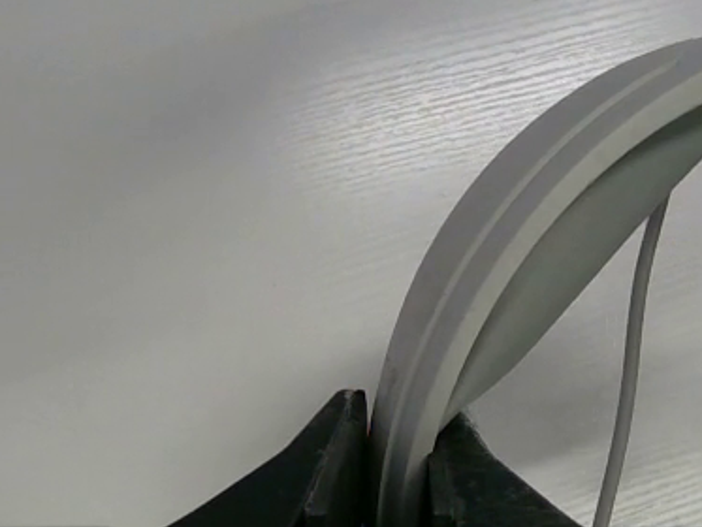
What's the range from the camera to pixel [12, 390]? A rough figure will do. It's 31 centimeters away.
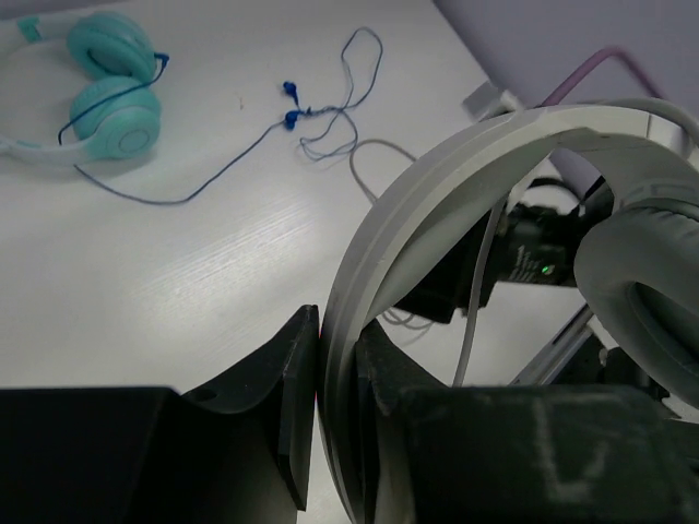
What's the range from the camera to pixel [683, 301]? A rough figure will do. It's 15 centimeters away.
